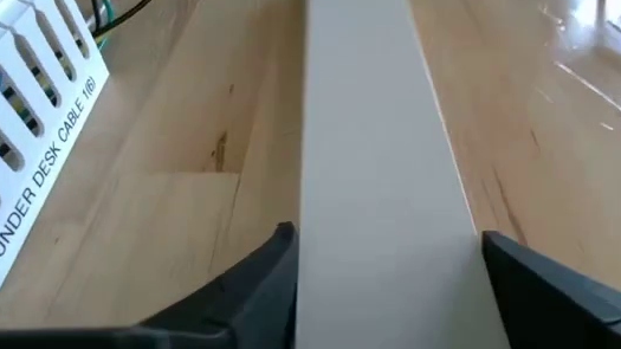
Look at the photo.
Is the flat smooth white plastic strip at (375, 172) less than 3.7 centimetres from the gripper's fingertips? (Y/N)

Y

